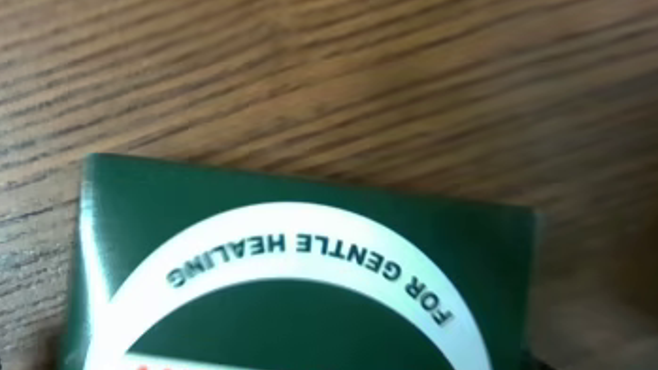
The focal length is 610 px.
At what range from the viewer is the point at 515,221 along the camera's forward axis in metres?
0.090

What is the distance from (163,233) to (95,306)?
0.014 m

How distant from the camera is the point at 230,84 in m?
0.109

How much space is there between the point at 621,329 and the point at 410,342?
0.164 ft

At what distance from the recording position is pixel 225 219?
3.28 inches

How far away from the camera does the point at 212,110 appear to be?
0.108 m

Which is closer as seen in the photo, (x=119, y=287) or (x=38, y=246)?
(x=119, y=287)

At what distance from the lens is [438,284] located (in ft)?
0.286

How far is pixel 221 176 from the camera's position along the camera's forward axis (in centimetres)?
8.4

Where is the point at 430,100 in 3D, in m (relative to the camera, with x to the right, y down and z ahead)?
(0.018, -0.015, 0.112)

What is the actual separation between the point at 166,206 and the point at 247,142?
29 millimetres

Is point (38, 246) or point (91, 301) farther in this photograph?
point (38, 246)

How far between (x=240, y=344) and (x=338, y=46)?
0.184 ft

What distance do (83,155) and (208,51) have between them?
2.9cm

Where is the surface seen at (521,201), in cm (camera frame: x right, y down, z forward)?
(3.4, 0.3, 11.4)

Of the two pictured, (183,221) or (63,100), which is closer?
(183,221)

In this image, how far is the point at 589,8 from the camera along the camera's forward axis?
0.116 meters

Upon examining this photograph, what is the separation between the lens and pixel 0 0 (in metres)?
0.104

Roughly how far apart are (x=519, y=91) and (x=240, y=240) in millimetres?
61

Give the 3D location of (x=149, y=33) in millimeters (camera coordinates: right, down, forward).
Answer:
(-33, -28, 107)

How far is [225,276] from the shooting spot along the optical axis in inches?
3.27
